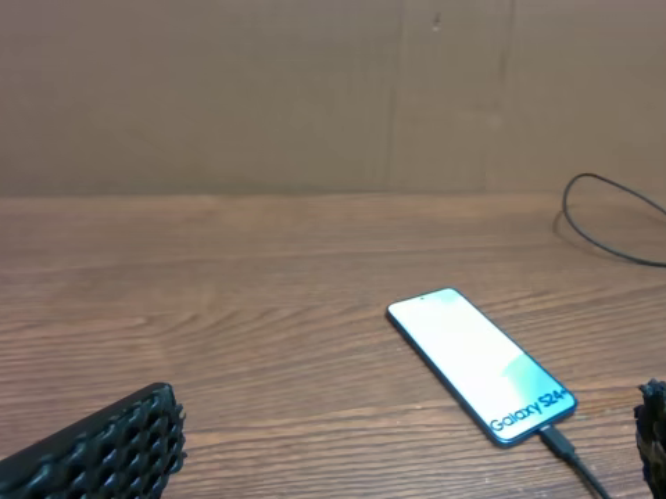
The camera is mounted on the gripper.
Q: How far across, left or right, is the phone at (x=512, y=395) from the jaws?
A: Should be 0.081 m right.
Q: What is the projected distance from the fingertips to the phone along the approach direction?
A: I'd say 0.170 m.
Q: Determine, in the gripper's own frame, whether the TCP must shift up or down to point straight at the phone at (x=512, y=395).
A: You'd move down.
